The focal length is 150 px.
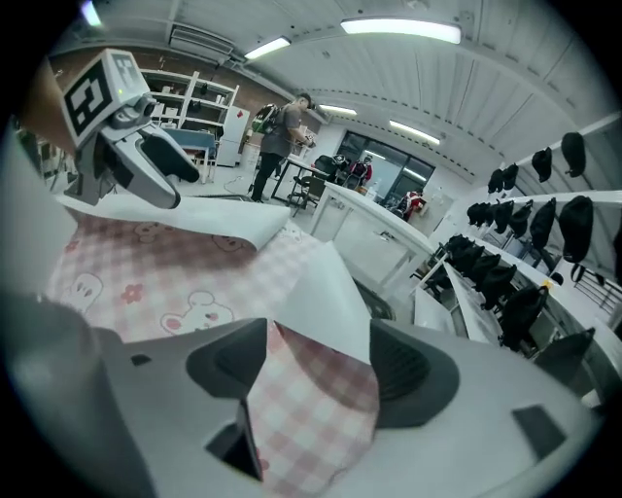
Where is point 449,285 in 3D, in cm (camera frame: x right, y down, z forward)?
(183.8, 51.4, 159.2)

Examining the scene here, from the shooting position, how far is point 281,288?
246mm

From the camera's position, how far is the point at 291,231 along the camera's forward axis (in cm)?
41.4

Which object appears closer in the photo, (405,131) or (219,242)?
(219,242)

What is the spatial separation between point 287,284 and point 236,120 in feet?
14.03

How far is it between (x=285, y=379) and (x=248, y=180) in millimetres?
3545

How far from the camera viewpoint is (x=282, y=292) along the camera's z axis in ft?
0.79

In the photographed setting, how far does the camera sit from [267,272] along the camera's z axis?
0.858ft

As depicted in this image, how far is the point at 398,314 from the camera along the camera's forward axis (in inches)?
52.03

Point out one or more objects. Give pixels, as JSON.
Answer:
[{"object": "pink cloth", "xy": [311, 409]}]

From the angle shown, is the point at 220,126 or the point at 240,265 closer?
the point at 240,265

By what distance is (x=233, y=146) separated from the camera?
2.97 metres

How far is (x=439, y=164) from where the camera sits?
3191 mm

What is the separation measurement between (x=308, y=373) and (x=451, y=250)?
5.814 ft

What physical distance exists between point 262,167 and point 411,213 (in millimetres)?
3675

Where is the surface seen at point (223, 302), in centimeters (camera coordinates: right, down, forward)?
(-13.2, 7.6, 18.0)

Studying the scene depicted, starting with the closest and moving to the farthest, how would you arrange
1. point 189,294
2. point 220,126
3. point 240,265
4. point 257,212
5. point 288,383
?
point 288,383
point 189,294
point 240,265
point 257,212
point 220,126

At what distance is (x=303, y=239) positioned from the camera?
401 mm
